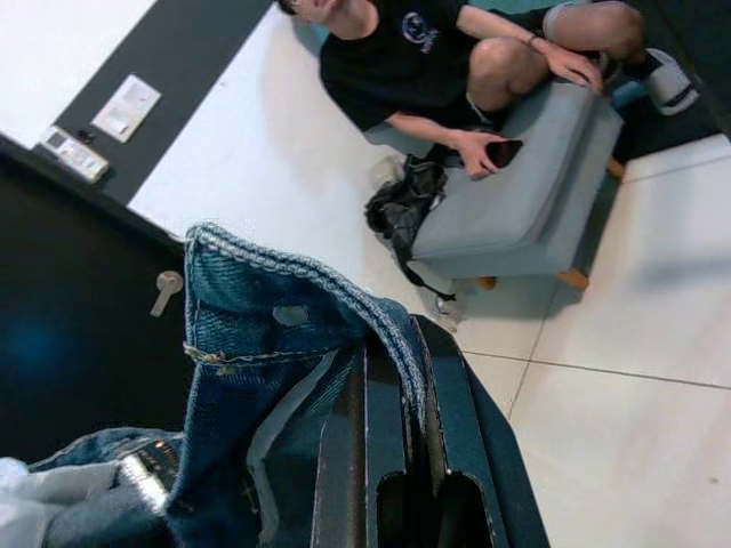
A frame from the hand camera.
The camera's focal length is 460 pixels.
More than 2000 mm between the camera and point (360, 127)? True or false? False
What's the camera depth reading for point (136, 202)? 1039 mm
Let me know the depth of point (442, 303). 1290 mm
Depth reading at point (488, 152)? 1060 mm
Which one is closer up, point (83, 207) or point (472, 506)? Point (472, 506)
